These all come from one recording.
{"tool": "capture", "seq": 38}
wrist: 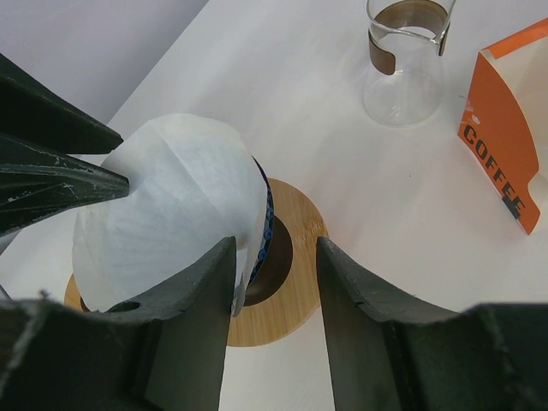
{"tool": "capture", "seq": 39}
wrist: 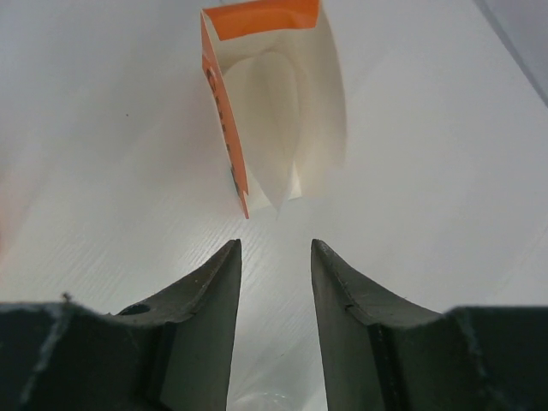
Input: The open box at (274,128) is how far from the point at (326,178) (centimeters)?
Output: 7.0 cm
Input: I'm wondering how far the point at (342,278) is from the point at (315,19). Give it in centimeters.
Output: 12.6 cm
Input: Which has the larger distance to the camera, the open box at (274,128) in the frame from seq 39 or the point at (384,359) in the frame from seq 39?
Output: The open box at (274,128) in the frame from seq 39
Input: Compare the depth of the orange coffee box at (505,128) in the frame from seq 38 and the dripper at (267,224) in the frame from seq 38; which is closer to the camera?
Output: The dripper
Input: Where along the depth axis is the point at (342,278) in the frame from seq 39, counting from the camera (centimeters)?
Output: 9.6 cm
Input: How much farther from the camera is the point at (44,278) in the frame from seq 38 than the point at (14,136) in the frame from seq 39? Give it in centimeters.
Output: 21.4 cm
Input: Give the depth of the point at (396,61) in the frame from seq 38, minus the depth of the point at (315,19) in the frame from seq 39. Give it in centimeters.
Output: 15.1 cm
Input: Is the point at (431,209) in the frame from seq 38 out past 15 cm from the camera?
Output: Yep
